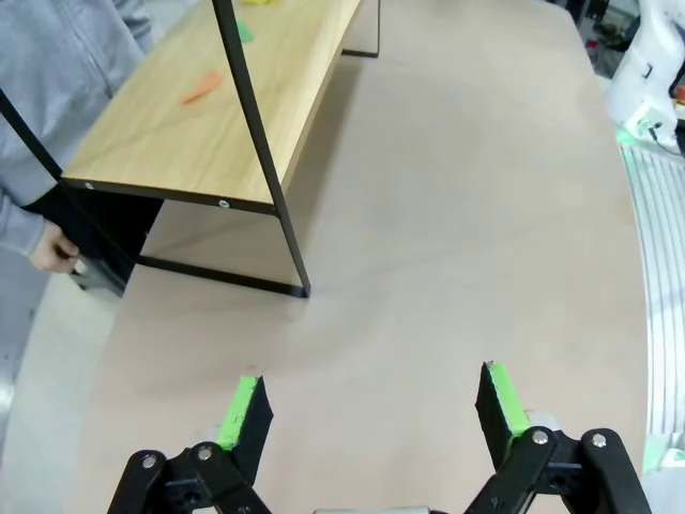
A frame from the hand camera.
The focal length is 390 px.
**Find the distance between point column 377, row 149 and the camera. No need to be exact.**
roughly 0.46 metres

**What is the distance between the camera and point column 436, row 250? No need to be exact.**
roughly 0.40 metres

**Check if point column 341, row 29 is closer to camera than point column 57, row 323. (Y/N)**
Y

**Camera distance of point column 91, row 419? No need to be exact.**
roughly 0.32 metres

**Depth reading at point column 502, row 260? No need to be exact.**
roughly 0.39 metres

**Is point column 424, row 398 nearer than 0.6 metres to the camera or not? (Y/N)**
Y

